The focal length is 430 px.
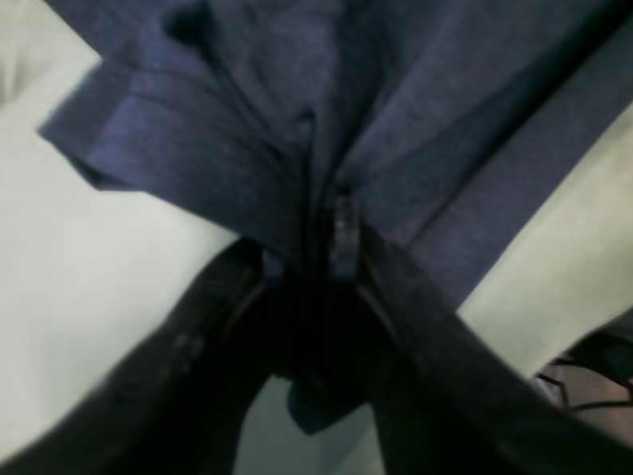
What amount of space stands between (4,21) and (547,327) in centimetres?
26.7

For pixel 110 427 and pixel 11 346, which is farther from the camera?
pixel 11 346

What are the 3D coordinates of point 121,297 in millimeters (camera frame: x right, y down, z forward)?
(-86, 27, 189)

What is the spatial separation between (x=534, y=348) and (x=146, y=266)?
0.568ft

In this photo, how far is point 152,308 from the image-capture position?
0.188 m

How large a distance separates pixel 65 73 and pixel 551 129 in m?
0.197

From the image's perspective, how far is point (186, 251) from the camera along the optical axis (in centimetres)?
18.7

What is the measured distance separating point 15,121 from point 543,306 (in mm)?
243

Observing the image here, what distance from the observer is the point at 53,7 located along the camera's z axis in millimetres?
181

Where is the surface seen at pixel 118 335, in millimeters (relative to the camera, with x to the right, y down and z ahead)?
(-87, 43, 189)

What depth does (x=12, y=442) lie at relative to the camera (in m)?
0.190

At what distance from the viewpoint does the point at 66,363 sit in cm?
18.9

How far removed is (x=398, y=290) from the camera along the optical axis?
0.080m

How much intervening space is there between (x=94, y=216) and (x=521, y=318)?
19.3 centimetres

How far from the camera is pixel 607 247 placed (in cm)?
18.8

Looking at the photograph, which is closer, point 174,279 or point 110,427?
point 110,427

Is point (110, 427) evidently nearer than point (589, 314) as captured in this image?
Yes

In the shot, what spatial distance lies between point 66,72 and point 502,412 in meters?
0.207

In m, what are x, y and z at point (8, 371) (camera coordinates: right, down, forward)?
(-0.139, 0.060, 0.191)

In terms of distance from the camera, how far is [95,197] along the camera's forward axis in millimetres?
188

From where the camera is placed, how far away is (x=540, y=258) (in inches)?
7.52
